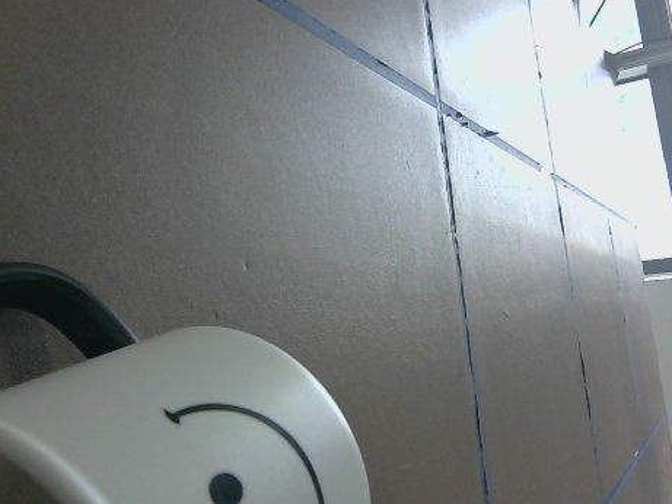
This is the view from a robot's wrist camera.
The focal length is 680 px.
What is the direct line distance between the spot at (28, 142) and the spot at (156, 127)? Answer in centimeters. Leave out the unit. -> 5.8
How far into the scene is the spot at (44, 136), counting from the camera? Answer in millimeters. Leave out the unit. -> 207
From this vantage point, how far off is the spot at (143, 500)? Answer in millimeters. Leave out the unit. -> 130
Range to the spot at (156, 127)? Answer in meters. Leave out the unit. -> 0.252
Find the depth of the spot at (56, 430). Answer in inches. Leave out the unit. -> 5.2
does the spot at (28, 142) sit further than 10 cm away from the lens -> Yes
